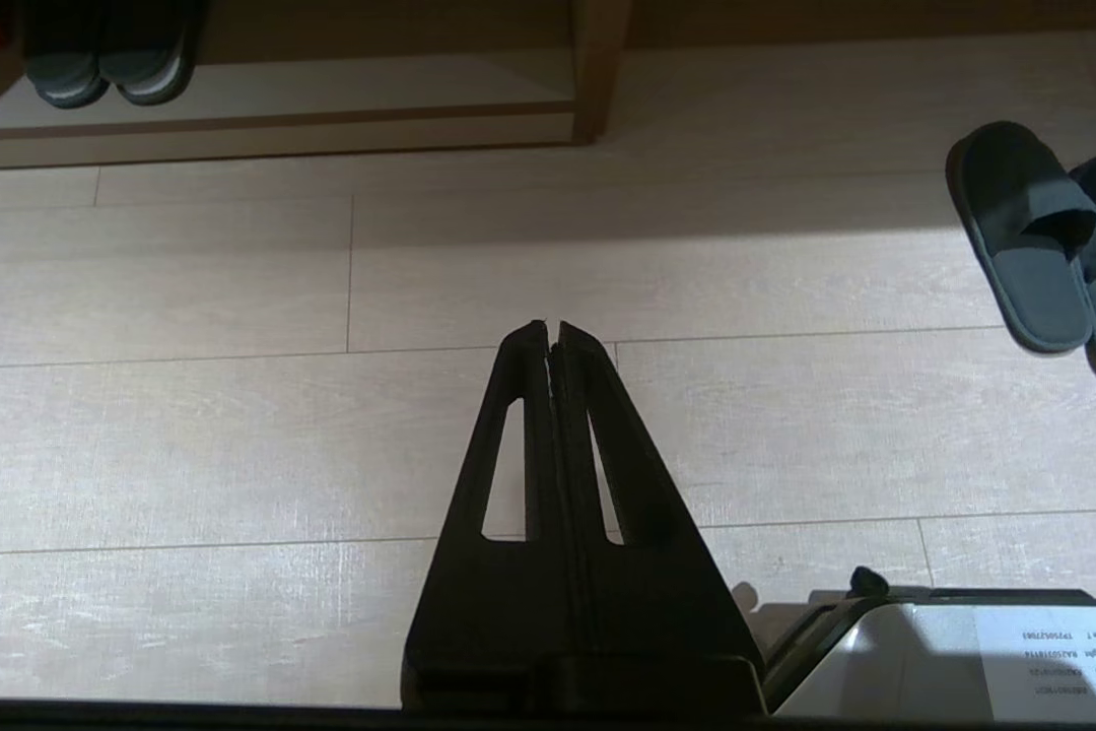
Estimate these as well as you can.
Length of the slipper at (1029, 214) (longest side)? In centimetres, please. about 26.2 cm
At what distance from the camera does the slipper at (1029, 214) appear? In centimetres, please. about 67.6 cm
